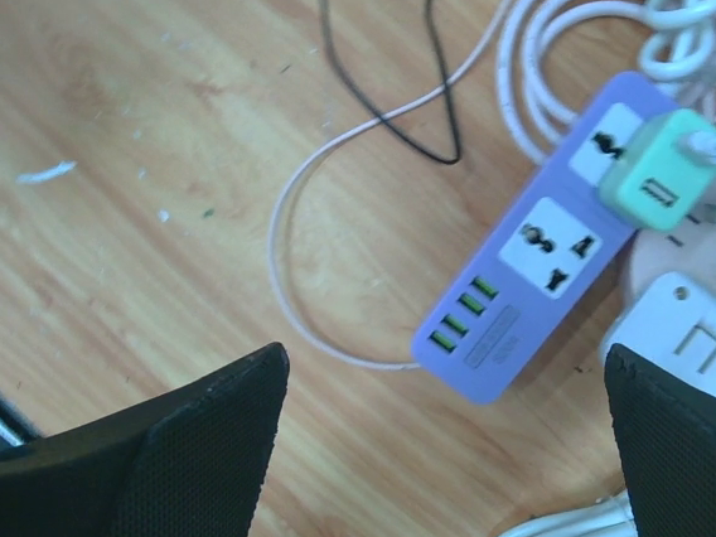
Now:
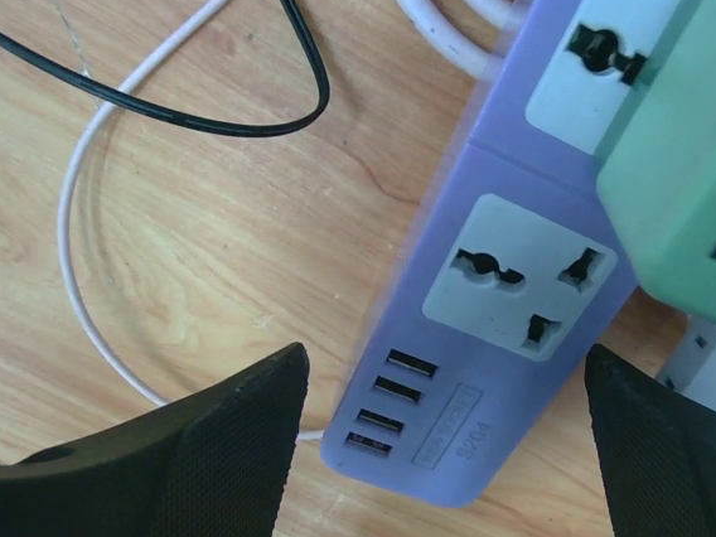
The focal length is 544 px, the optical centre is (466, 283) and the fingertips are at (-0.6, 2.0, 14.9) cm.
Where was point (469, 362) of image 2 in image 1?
[515, 292]
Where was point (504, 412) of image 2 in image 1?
[528, 331]
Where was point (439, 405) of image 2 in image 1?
[491, 319]
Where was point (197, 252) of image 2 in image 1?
[349, 232]
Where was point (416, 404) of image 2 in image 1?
[478, 316]
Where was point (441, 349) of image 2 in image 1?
[502, 281]
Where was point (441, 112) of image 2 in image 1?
[513, 181]
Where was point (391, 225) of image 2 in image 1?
[471, 235]
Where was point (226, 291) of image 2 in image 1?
[359, 259]
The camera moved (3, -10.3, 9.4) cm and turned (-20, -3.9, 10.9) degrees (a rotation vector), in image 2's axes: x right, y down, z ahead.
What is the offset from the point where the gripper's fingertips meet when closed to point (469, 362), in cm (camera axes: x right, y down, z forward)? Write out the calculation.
In image 1: (515, 292)
Lens distortion: small
Without the rotation = (515, 292) rotated by (20, 3.9, -10.9) degrees = (539, 81)
Parallax in y = 81 - 362 = -281 px
Pixels from centre = 81 - 283 = -202 px
Depth = (focal length * move down - pixels from centre * move ahead) / parallax = (544 * (-10.3) - (-202) * 9.4) / (-281) = (-5603.2 - (-1898.8)) / (-281) = -3704.4 / (-281) = 13.2 cm
Right of the camera = (x - centre x) * depth / focal length = (469 - 466) * 13.2 / 544 = 0.1 cm
Down from the camera = (y - centre y) * depth / focal length = (362 - 283) * 13.2 / 544 = 1.9 cm
From the fingertips = (right, down, depth) - fingertips = (0.1, 1.9, 13.2) - (-0.6, 2.0, 14.9) = (0.7, -0.1, -1.7) cm
Between the fingers? maybe
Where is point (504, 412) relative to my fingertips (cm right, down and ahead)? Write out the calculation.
In image 1: (528, 331)
Lens distortion: small
Without the rotation = (528, 331) rotated by (20, 3.9, -10.9) degrees = (559, 121)
Parallax in y = 121 - 412 = -291 px
Pixels from centre = 121 - 283 = -162 px
Depth = (focal length * move down - pixels from centre * move ahead) / parallax = (544 * (-10.3) - (-162) * 9.4) / (-291) = (-5603.2 - (-1522.8)) / (-291) = -4080.4 / (-291) = 14.0 cm
Right of the camera = (x - centre x) * depth / focal length = (504 - 466) * 14.0 / 544 = 1.0 cm
Down from the camera = (y - centre y) * depth / focal length = (412 - 283) * 14.0 / 544 = 3.3 cm
From the fingertips = (right, down, depth) - fingertips = (1.0, 3.3, 14.0) - (-0.6, 2.0, 14.9) = (1.6, 1.3, -0.9) cm
Between the fingers? yes
